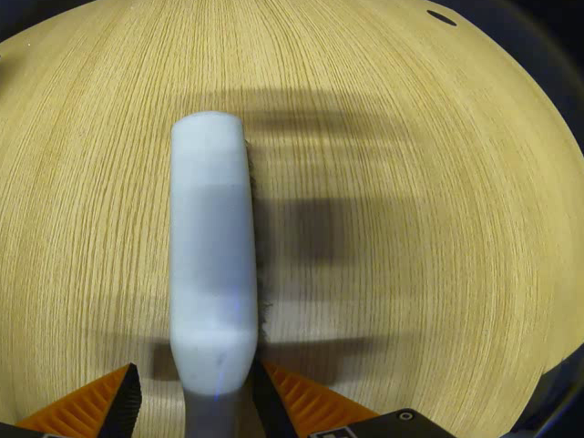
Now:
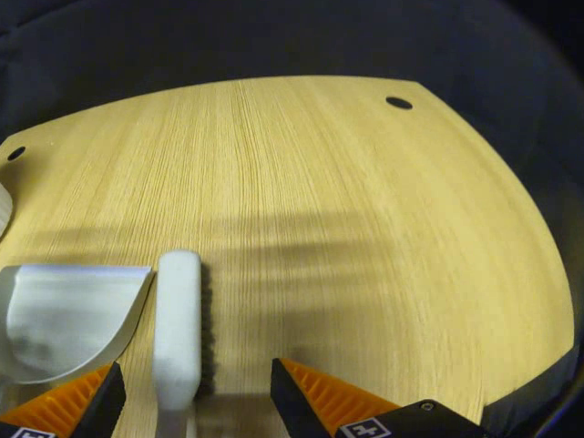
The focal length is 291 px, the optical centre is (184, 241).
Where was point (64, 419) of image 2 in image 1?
on the gripper
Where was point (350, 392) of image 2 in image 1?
on the gripper
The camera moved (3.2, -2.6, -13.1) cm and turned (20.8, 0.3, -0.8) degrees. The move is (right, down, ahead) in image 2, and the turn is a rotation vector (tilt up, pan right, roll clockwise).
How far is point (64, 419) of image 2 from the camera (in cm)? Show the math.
In image 1: it moves with the camera, so can't triangulate
Depth by eye ~ 8.2 cm
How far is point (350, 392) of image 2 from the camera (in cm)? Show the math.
In image 1: it moves with the camera, so can't triangulate
Depth by eye ~ 8.9 cm
